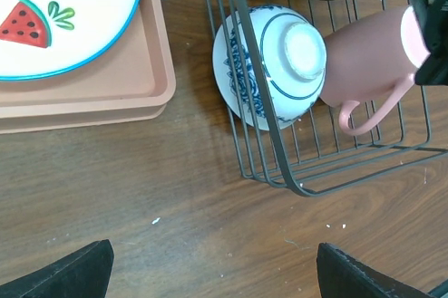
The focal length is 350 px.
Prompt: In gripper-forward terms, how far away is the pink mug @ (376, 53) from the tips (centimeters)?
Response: 22.1 cm.

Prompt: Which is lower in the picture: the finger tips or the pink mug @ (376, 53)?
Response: The finger tips.

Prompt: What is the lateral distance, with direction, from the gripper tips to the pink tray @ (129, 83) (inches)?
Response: 2.9 in left.

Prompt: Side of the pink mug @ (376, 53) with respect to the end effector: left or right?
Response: Right.

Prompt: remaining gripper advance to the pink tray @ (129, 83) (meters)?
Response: 0.175 m.

